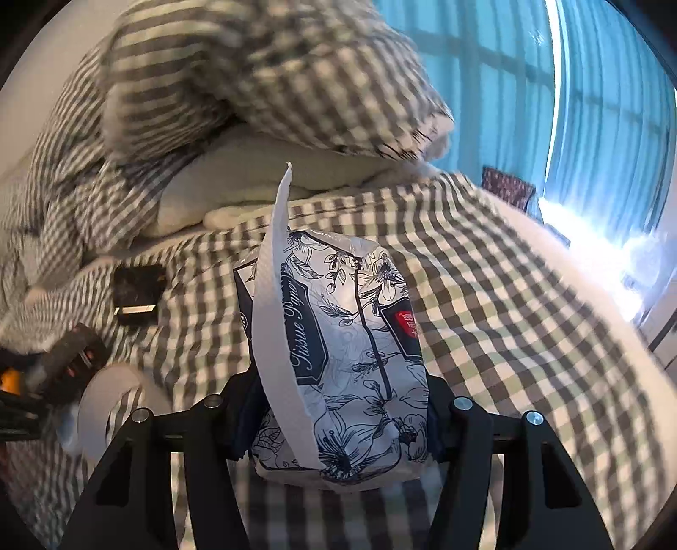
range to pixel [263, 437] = 0.076 m
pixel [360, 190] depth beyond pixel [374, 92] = 0.092 m
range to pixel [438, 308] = 0.163 m
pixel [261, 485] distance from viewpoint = 0.093 m
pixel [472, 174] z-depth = 1.446 m
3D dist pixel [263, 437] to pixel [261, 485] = 0.048 m
